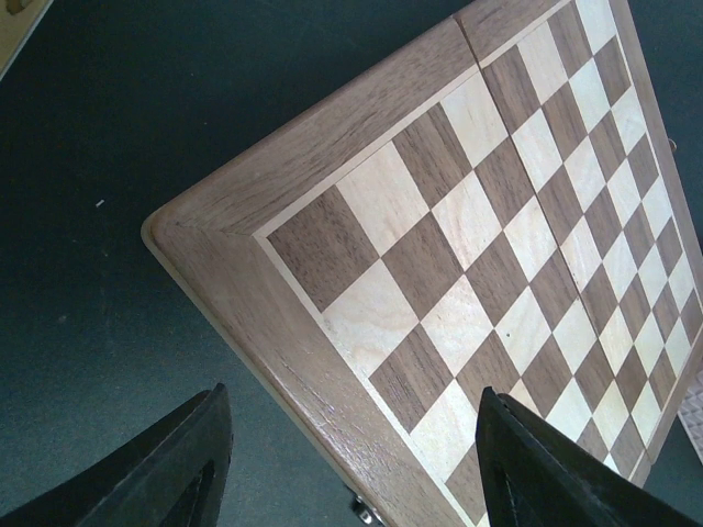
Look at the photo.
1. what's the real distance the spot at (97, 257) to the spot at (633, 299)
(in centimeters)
Approximately 27.3 centimeters
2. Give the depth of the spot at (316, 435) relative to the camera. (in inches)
Approximately 5.6 inches
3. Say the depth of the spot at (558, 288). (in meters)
Approximately 0.210 meters
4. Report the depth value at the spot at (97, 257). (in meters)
Approximately 0.127 meters
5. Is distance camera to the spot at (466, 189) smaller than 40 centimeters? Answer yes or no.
Yes
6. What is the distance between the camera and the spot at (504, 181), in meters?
Approximately 0.187 meters
